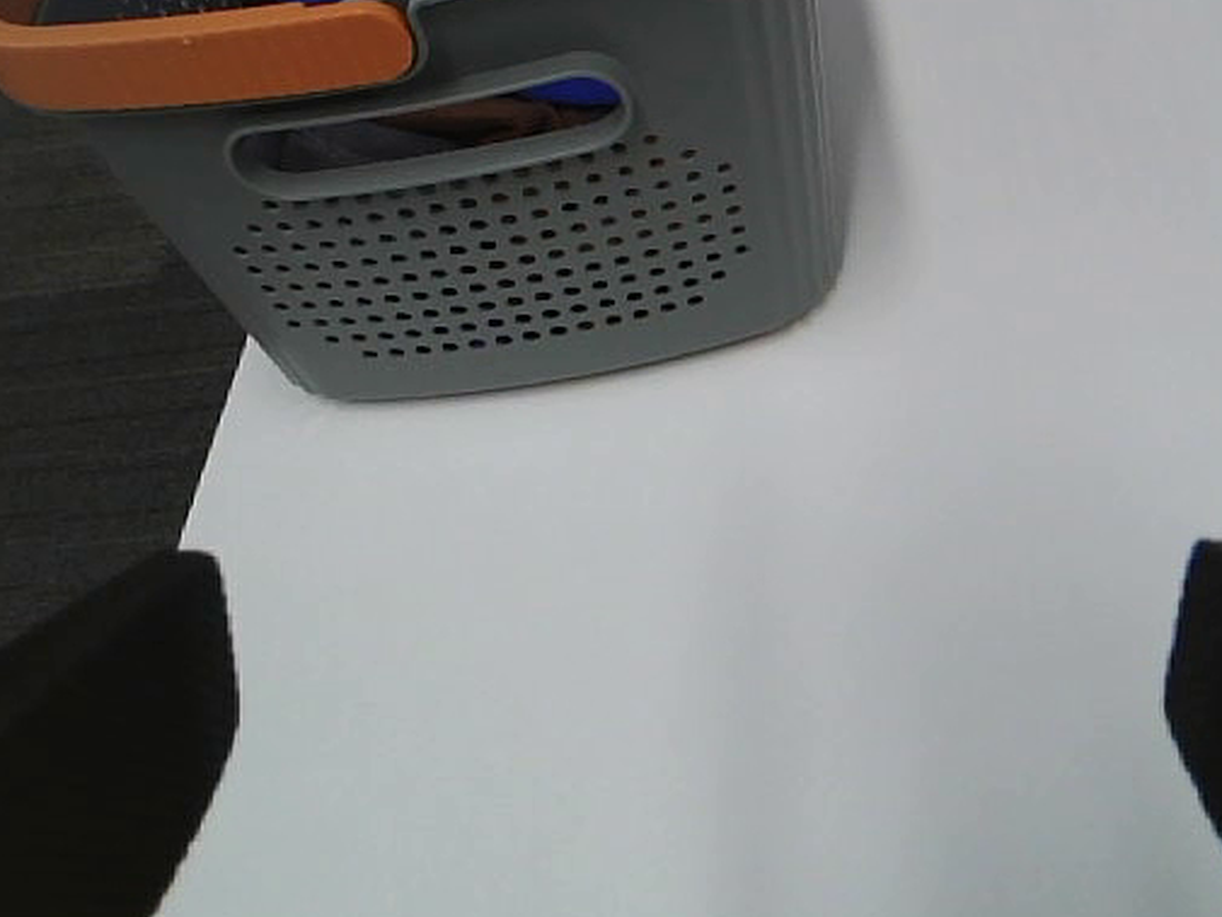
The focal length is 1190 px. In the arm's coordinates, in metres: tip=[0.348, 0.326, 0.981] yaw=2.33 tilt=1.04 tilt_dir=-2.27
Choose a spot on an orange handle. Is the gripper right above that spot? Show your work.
Orange handle: at (163, 32)
Going straight down, the gripper lands: below the picture
Gap right in the picture ~ -0.154 m
Gap up in the picture ~ 0.204 m
Picture right, in the arm's axes = (cos(yaw), sin(yaw)) = (cos(2.33), sin(2.33)) = (-0.688, 0.725)
Picture up, in the arm's axes = (-sin(yaw), cos(yaw)) = (-0.725, -0.688)
Move = gap right * picture right + gap up * picture up = -0.154 * (-0.688, 0.725) + 0.204 * (-0.725, -0.688) = (-0.042, -0.252) m
Goal = tip + move = (0.348, 0.326) + (-0.042, -0.252) = (0.306, 0.074) m
Distance to move = sqrt((-0.042)**2 + (-0.252)**2) = 0.255 m
Lined up (within 0.02 m)? 0.255 >= 0.02, so no
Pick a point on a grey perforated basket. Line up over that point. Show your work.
Grey perforated basket: at (565, 252)
Going straight down, the gripper lands: below the picture
Gap right in the picture ~ -0.076 m
Gap up in the picture ~ 0.217 m
Picture right, in the arm's axes = (cos(yaw), sin(yaw)) = (cos(2.33), sin(2.33)) = (-0.688, 0.725)
Picture up, in the arm's axes = (-sin(yaw), cos(yaw)) = (-0.725, -0.688)
Move = gap right * picture right + gap up * picture up = -0.076 * (-0.688, 0.725) + 0.217 * (-0.725, -0.688) = (-0.105, -0.204) m
Goal = tip + move = (0.348, 0.326) + (-0.105, -0.204) = (0.243, 0.122) m
Distance to move = sqrt((-0.105)**2 + (-0.204)**2) = 0.229 m
Already lined up (within 0.02 m)? 0.229 >= 0.02, so no
